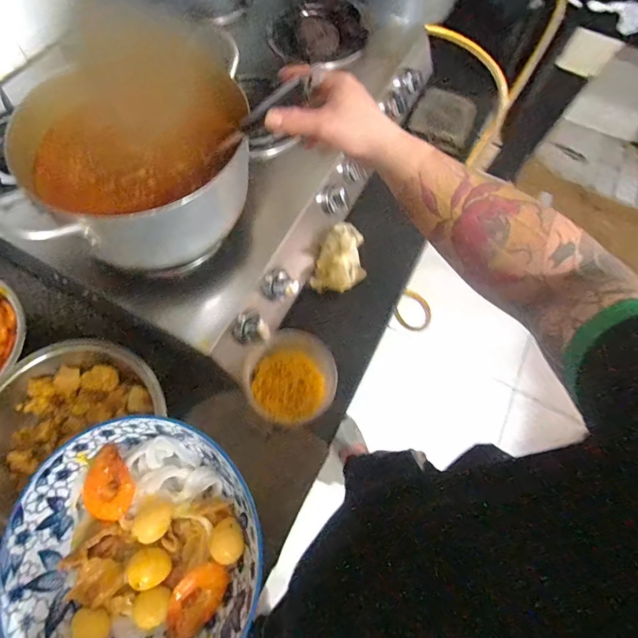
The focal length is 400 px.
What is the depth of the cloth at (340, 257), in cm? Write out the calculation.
Opposite edges: (342, 221), (342, 293)
True size: about 12.3 cm
Size in pixels = 293 - 221 = 72 px
Distance = focal length * true size / size in pixels = 400 * 12.3 / 72 = 68.3 cm
